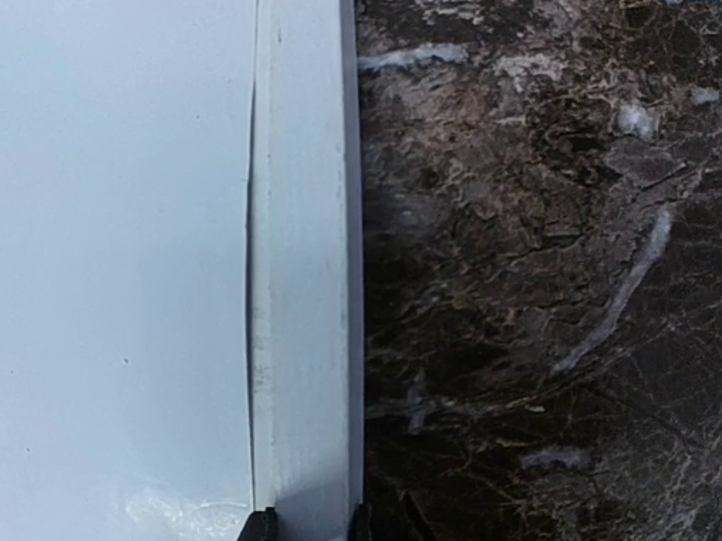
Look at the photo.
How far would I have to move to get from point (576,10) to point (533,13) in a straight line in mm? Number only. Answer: 10
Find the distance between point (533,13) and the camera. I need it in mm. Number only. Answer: 95
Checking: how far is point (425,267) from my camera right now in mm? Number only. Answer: 98
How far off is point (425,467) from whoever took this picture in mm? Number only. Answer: 96
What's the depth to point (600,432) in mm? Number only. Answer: 89
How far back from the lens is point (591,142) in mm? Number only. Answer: 92
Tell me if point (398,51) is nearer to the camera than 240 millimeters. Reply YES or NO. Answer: YES
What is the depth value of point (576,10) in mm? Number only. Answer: 93
